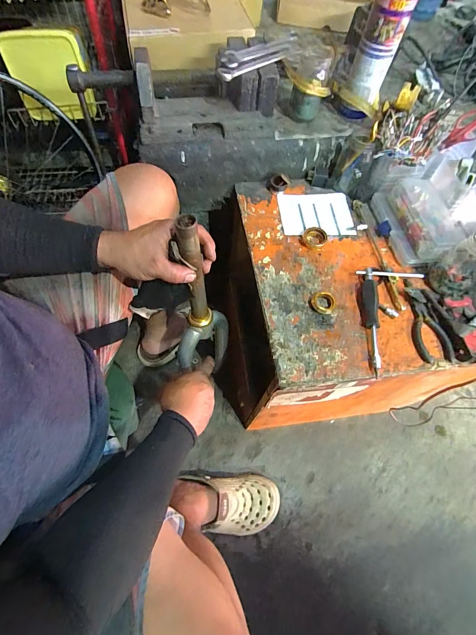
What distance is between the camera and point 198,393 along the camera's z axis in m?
0.508

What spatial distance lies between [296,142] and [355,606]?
3.482 ft

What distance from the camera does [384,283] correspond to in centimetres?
56.7

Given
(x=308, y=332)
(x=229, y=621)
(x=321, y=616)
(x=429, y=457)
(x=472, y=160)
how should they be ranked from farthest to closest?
1. (x=429, y=457)
2. (x=321, y=616)
3. (x=472, y=160)
4. (x=308, y=332)
5. (x=229, y=621)

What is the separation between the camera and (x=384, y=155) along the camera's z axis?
595 mm

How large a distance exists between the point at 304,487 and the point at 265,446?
139mm

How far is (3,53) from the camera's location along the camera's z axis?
2.540 feet

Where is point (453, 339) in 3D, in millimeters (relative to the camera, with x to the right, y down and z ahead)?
(333, 34, 511)

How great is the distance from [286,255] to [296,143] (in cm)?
23.6

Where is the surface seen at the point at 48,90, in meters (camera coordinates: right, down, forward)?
(-0.511, -0.609, 0.829)

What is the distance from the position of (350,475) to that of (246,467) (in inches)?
10.95

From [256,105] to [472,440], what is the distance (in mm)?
1030

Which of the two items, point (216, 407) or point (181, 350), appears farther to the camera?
point (216, 407)

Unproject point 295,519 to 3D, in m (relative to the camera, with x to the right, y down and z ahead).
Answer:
(0.142, 0.505, 0.801)

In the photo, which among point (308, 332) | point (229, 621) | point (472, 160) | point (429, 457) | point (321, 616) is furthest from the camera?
point (429, 457)

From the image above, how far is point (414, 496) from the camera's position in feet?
2.801

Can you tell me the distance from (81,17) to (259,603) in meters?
1.689

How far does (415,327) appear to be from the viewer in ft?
1.753

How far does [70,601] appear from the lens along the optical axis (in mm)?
270

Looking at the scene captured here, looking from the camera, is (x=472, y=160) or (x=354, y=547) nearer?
(x=472, y=160)

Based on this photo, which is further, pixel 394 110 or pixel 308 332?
pixel 394 110

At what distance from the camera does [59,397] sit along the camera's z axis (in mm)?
344

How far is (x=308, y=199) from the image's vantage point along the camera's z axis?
0.659m
